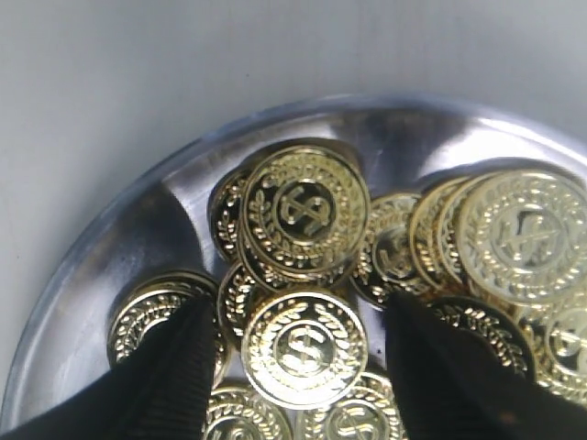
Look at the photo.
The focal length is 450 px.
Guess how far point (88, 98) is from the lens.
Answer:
around 13.5 cm
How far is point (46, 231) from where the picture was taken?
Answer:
around 13.6 cm
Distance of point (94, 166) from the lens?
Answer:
around 13.5 cm
